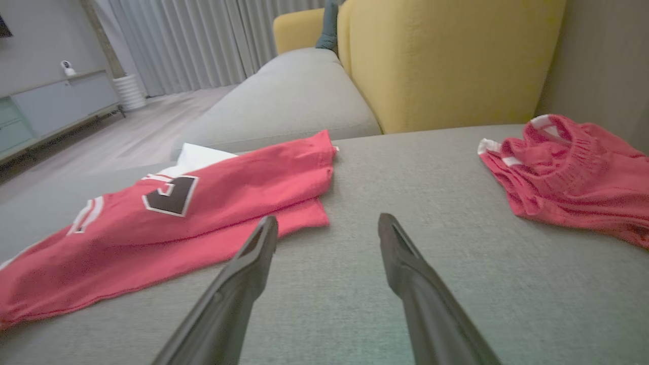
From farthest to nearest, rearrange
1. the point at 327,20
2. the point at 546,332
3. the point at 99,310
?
the point at 327,20 → the point at 99,310 → the point at 546,332

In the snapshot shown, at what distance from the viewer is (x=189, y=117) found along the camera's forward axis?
2.289 m

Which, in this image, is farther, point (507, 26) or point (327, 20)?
point (327, 20)

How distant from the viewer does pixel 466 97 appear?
1.624ft

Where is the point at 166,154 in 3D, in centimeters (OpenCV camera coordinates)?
(-99.7, -30.1, 155.1)

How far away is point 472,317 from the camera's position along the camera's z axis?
15.9 cm

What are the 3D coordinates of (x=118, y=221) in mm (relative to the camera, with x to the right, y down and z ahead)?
(-180, 17, 214)

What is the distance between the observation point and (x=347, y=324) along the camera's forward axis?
164 millimetres

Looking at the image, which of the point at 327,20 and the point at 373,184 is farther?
the point at 327,20

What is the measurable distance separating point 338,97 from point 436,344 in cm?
76.3

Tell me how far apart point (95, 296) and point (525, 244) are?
1.164 feet

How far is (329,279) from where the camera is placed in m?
0.191

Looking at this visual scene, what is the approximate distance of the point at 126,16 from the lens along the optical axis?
299.3 cm

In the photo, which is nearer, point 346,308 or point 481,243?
point 346,308

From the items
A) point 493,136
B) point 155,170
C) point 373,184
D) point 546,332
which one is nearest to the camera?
point 546,332

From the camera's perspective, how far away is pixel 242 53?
131.20 inches

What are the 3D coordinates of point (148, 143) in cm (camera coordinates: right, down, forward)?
(-128.4, -43.1, 179.5)

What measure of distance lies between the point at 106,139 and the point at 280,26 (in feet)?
6.250

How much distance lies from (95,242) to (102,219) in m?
0.021

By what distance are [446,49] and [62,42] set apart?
358.2 centimetres

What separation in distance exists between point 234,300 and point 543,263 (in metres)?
0.219

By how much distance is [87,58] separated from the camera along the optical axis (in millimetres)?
2537

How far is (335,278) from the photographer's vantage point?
0.627ft
